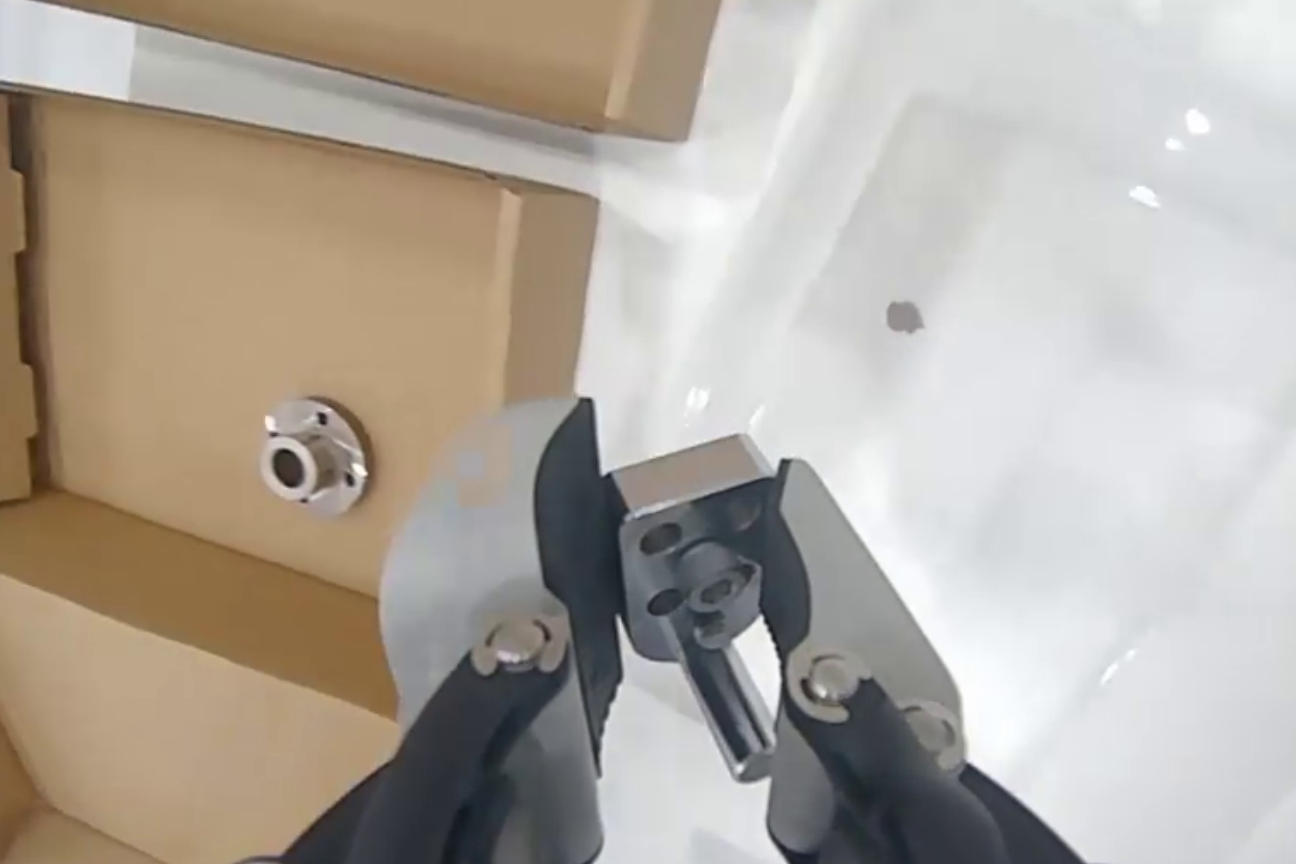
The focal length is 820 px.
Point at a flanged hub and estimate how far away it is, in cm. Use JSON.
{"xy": [317, 449], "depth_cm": 35.4}
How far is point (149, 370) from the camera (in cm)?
37.7
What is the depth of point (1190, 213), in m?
0.25
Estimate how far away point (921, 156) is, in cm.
27.2
